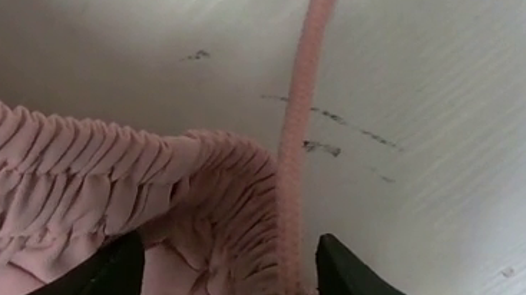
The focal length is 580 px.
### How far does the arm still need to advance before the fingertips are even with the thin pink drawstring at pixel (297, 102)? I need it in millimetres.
26 millimetres

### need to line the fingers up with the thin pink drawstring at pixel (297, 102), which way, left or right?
right

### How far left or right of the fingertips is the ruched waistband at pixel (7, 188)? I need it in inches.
1.7 inches left

